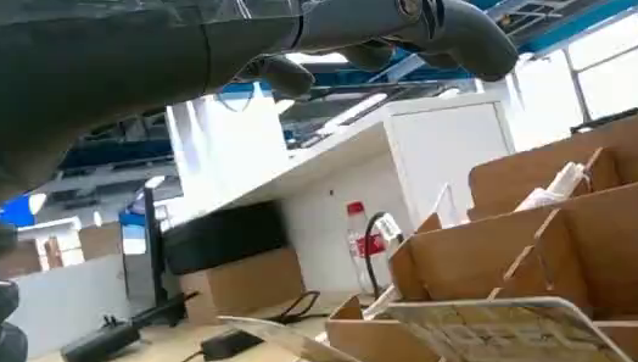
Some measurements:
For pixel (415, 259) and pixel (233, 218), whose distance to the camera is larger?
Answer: pixel (233, 218)
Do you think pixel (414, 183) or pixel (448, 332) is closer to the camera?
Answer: pixel (448, 332)
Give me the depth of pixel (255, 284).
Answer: 1.115 m
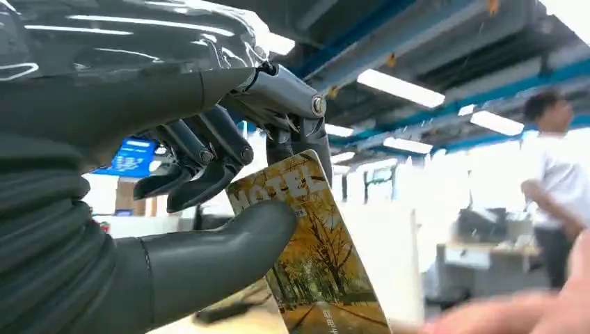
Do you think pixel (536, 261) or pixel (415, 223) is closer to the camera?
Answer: pixel (415, 223)
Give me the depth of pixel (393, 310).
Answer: 0.556 m
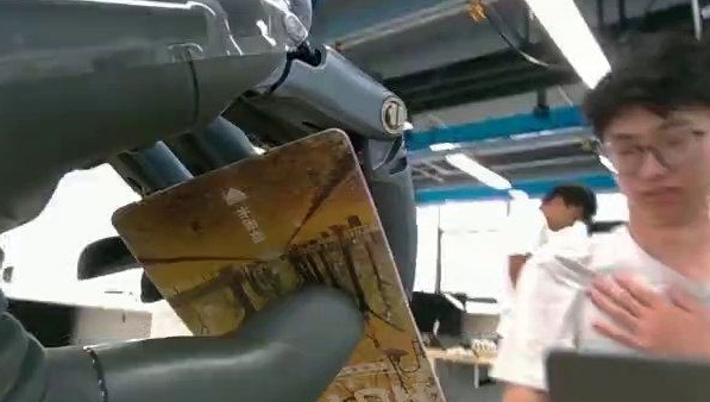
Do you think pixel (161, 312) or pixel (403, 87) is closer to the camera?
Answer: pixel (161, 312)
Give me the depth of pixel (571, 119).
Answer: 3.741 m
